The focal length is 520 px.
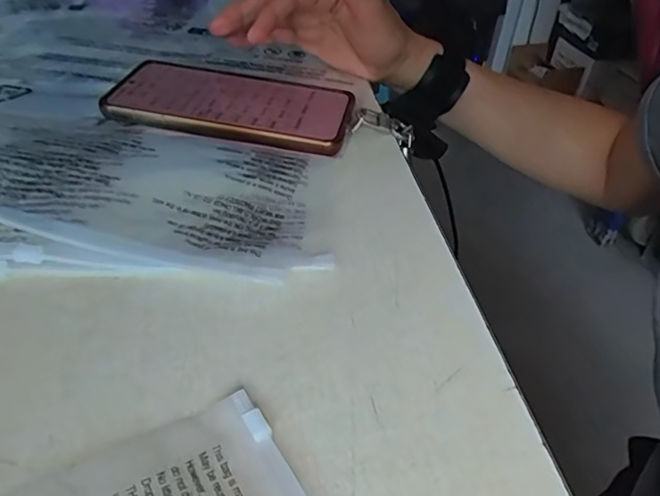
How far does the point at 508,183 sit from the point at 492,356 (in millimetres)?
297

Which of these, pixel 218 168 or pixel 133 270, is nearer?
pixel 133 270

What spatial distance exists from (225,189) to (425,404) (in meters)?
0.153

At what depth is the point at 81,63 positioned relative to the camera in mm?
410

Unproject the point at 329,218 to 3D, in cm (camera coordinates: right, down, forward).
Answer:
(0.0, -1.6, 28.3)

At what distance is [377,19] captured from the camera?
0.368 meters

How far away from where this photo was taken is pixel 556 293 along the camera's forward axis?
1.751 ft

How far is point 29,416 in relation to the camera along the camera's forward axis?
19.5 cm

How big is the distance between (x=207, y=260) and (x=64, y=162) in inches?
4.04

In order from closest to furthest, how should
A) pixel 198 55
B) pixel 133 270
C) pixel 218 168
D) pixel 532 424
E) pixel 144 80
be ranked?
pixel 532 424
pixel 133 270
pixel 218 168
pixel 144 80
pixel 198 55

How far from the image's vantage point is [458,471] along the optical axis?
0.188 m

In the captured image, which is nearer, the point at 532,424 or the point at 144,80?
the point at 532,424

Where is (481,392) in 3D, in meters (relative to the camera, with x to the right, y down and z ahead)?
(0.061, 0.059, 0.213)

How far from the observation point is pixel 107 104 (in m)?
0.339

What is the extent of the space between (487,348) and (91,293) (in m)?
0.181

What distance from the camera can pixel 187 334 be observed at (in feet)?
0.740

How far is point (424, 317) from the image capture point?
24.1 centimetres

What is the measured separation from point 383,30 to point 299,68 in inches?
3.48

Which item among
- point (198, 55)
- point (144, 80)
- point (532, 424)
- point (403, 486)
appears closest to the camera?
point (403, 486)

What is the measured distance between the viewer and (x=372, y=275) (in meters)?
0.257

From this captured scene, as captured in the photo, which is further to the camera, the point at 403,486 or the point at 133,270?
the point at 133,270

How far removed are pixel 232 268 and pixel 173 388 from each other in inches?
2.49

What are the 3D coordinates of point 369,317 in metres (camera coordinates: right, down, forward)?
(0.018, 0.031, 0.237)
